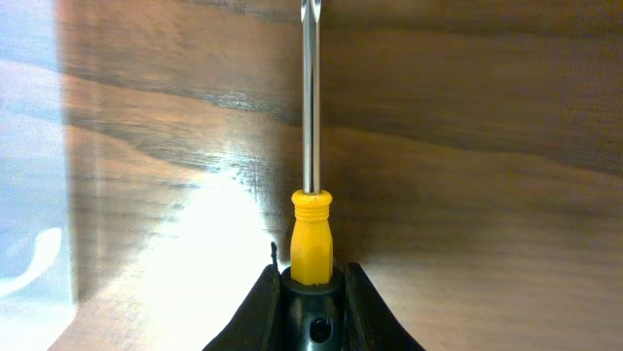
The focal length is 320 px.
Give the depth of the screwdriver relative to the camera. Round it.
8 cm
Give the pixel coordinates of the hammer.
no hammer in this image
